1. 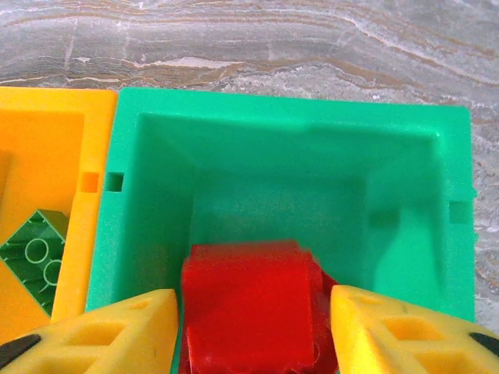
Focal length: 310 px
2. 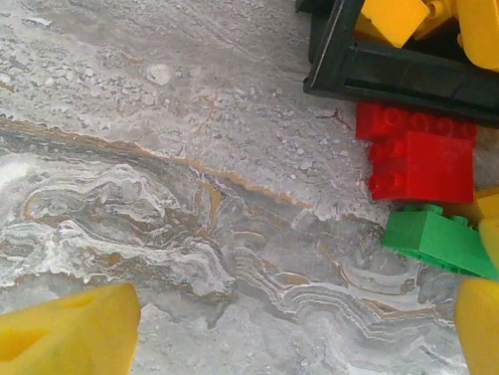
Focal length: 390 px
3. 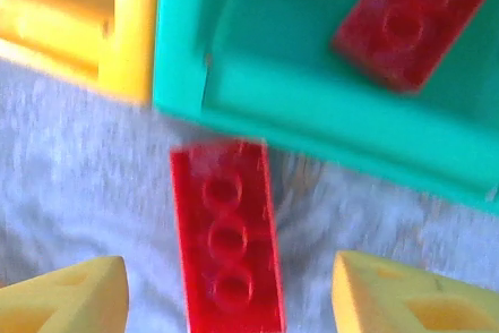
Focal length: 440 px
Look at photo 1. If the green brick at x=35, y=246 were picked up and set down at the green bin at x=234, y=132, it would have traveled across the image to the right.
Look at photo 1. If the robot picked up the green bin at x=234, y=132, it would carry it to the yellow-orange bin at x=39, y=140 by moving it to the left in the frame.
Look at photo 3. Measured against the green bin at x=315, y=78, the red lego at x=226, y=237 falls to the left in the image.
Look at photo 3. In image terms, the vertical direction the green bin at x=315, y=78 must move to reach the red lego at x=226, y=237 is down.
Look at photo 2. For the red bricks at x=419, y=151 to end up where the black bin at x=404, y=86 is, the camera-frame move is 8 mm left, 30 mm up and 4 mm back.
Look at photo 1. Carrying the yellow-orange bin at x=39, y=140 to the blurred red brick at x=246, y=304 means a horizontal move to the right in the frame.
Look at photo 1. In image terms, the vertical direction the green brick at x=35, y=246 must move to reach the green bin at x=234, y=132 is up.
